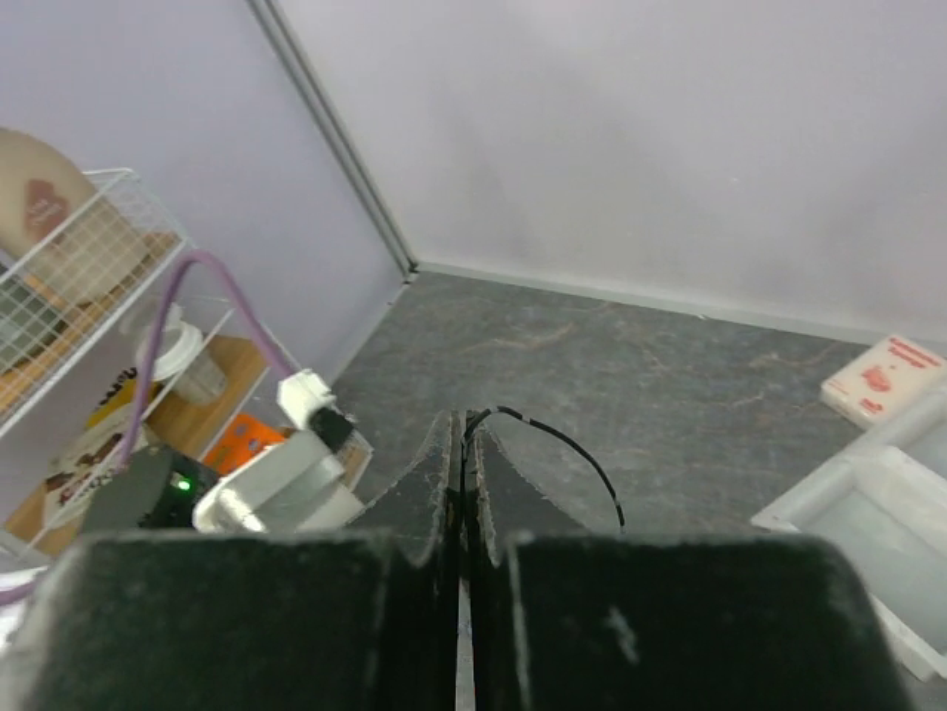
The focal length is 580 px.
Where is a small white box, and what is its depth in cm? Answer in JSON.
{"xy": [890, 376], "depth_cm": 61.5}
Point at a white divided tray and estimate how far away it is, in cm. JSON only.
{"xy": [876, 502], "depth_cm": 56.0}
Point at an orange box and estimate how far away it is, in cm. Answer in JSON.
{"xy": [244, 437], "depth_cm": 66.3}
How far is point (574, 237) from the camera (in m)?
0.85
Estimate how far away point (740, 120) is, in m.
0.60
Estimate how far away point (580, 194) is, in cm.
78.4
